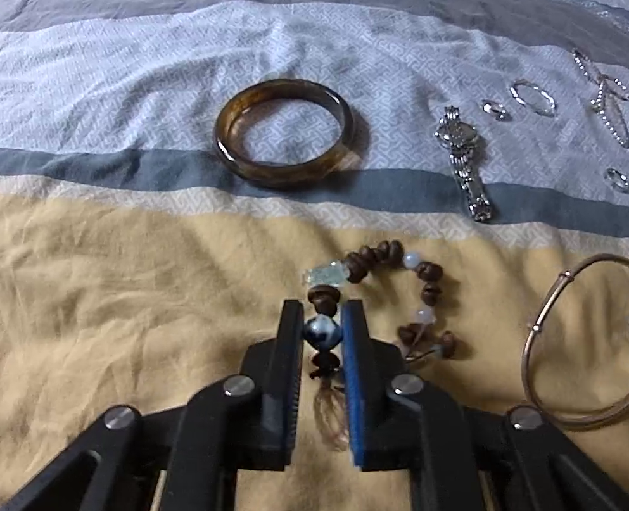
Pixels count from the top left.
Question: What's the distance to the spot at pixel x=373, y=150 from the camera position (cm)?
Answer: roughly 19.4 cm

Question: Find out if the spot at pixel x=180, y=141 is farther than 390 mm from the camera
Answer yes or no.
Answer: no

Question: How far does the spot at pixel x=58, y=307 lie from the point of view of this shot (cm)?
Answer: roughly 14.6 cm

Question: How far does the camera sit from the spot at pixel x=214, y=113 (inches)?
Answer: roughly 8.1 in

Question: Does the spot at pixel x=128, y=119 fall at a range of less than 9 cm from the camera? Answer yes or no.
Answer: no

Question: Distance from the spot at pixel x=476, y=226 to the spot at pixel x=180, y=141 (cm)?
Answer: roughly 15.9 cm

